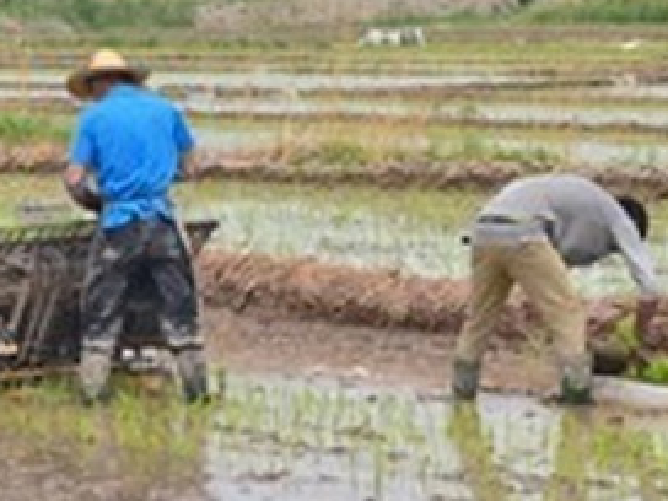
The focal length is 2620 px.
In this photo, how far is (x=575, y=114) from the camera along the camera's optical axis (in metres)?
25.4

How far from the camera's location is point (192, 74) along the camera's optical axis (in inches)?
1486

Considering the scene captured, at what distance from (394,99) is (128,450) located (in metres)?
19.1

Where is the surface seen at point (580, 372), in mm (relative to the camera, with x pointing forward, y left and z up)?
(9676, -910, -447)

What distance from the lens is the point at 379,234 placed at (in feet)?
52.5

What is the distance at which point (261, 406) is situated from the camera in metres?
9.98

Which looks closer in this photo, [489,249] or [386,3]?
[489,249]

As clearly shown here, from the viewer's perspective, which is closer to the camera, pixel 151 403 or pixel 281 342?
pixel 151 403

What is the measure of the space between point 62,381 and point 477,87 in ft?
67.6

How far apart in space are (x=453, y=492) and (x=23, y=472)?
1546 millimetres

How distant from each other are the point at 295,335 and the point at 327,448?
3.14 metres

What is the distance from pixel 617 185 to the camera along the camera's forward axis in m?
17.5

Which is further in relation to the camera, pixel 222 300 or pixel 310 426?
pixel 222 300

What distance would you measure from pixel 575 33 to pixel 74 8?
60.5 feet

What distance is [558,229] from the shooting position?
9.68 meters

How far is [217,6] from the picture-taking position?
2749 inches

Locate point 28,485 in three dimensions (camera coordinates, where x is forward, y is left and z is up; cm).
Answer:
(858, 100, -76)

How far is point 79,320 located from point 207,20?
55.5 meters

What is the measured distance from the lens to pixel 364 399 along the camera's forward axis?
10162mm

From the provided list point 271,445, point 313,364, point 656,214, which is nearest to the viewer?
point 271,445

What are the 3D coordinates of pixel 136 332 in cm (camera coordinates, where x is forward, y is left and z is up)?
(1057, 80, -33)

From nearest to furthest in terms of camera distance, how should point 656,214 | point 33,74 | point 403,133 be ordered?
point 656,214 < point 403,133 < point 33,74

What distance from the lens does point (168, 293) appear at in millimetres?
9928
